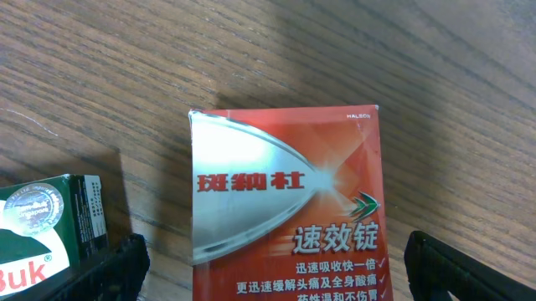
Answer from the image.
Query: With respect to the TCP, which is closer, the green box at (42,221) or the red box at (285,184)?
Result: I'd say the red box.
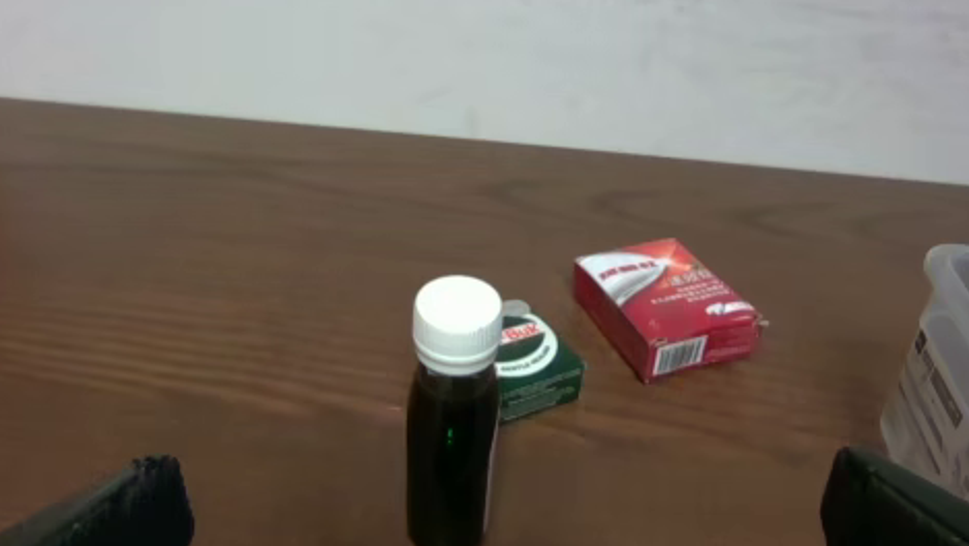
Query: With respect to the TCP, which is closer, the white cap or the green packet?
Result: I'd say the white cap.
